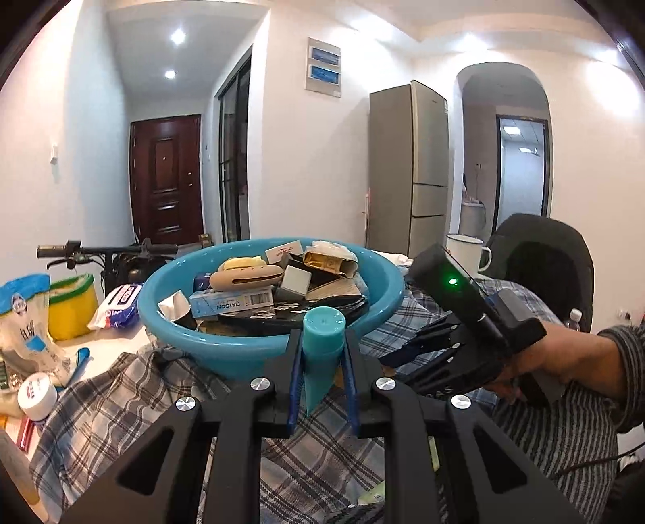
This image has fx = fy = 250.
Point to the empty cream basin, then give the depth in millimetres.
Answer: no empty cream basin in this image
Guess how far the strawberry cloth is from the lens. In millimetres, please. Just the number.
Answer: not in view
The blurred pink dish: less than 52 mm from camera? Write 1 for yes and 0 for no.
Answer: not found
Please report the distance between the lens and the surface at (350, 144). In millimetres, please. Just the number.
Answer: 1755
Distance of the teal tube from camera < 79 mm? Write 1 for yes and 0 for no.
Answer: 0
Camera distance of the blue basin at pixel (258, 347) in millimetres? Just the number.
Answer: 167
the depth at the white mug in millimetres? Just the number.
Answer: 522
